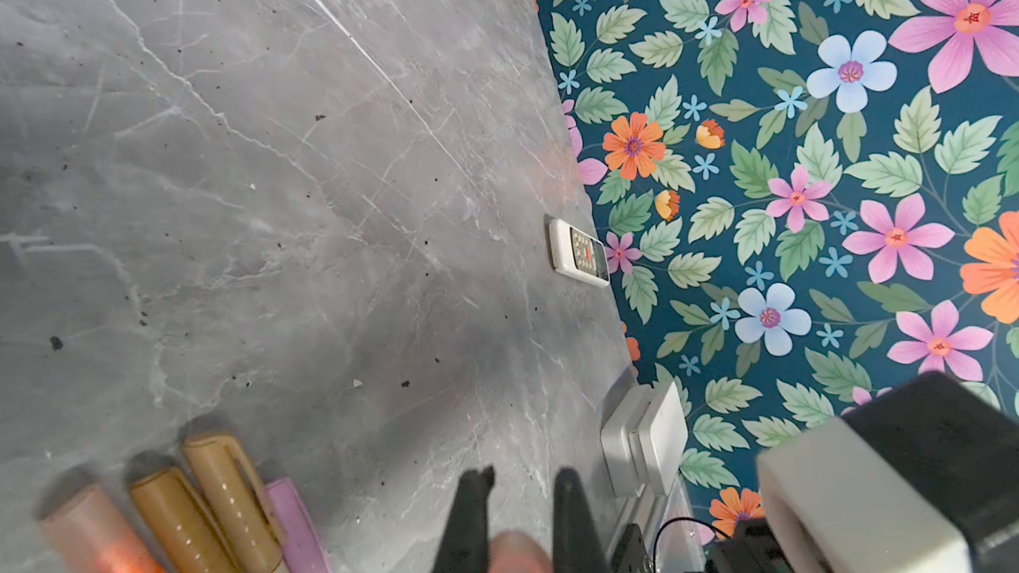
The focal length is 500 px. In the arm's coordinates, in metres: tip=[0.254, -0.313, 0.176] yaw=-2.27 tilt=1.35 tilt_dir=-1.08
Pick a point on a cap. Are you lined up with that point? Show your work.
Cap: pixel (308, 562)
Spot straight below the gripper: (108, 549)
Gap right in the picture ≈ 0.077 m
Gap up in the picture ≈ 0.002 m
Picture right, in the arm's axes = (cos(yaw), sin(yaw)) = (cos(-2.27), sin(-2.27)) = (-0.644, -0.765)
Picture up, in the arm's axes = (-sin(yaw), cos(yaw)) = (0.765, -0.644)
Move = gap right × picture right + gap up × picture up = 0.077 × (-0.644, -0.765) + 0.002 × (0.765, -0.644) = (-0.048, -0.060) m
Target = tip + move = (0.254, -0.313) + (-0.048, -0.060) = (0.206, -0.373) m
Length of the move = √((-0.048)² + (-0.060)²) = 0.077 m
Lined up (within 0.02 m)? 0.077 ≥ 0.02, so no
